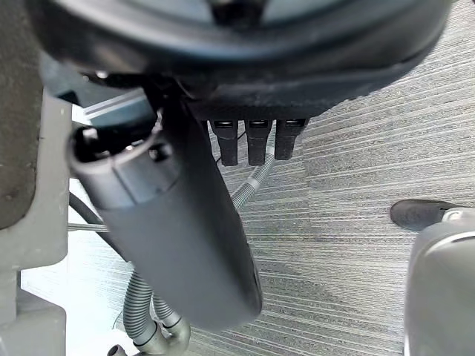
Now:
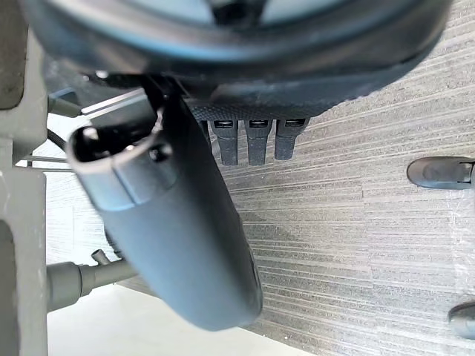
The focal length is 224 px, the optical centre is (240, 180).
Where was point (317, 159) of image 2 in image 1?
[361, 208]
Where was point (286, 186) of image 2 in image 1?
[323, 235]
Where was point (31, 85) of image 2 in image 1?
[46, 180]
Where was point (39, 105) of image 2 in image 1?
[57, 207]
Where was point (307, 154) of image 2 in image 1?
[349, 201]
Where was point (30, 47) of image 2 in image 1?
[44, 121]
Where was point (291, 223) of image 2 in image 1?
[331, 279]
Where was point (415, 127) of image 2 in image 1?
out of view
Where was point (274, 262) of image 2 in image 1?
[311, 324]
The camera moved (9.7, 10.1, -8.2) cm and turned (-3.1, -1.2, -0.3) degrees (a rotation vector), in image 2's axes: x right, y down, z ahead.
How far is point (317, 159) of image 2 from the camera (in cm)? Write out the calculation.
Same point in image 1: (361, 208)
Lens distortion: small
With the camera's turn undone = (361, 208) rotated by (3.1, 1.2, 0.3) degrees = (366, 197)
Disparity in x = 366 - 317 = 49 px
Pixels from centre = 366 - 240 = 126 px
Depth = (focal length * move right - pixels from centre * move ahead) / disparity = (224 * 9.7 - 126 * (-8.2)) / 49 = (2172.8 - (-1033.2)) / 49 = 3206 / 49 = 65.4 cm
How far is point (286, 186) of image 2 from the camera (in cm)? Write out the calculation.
Same point in image 1: (323, 235)
Lens distortion: small
With the camera's turn undone = (323, 235) rotated by (3.1, 1.2, 0.3) degrees = (327, 223)
Disparity in x = 327 - 286 = 41 px
Pixels from centre = 327 - 240 = 87 px
Depth = (focal length * move right - pixels from centre * move ahead) / disparity = (224 * 9.7 - 87 * (-8.2)) / 41 = (2172.8 - (-713.4)) / 41 = 2886.2 / 41 = 70.4 cm
